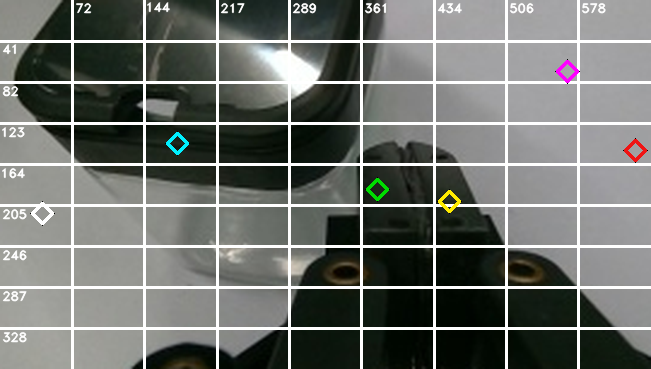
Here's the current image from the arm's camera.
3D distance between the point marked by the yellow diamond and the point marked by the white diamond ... 17.6 cm
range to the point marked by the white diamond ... 20.6 cm
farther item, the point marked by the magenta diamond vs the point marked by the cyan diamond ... the point marked by the magenta diamond
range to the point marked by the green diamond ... 9.0 cm
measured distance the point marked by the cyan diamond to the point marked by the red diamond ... 16.1 cm
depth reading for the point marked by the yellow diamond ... 8.3 cm
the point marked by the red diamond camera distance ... 18.3 cm
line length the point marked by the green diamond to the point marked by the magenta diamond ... 15.4 cm
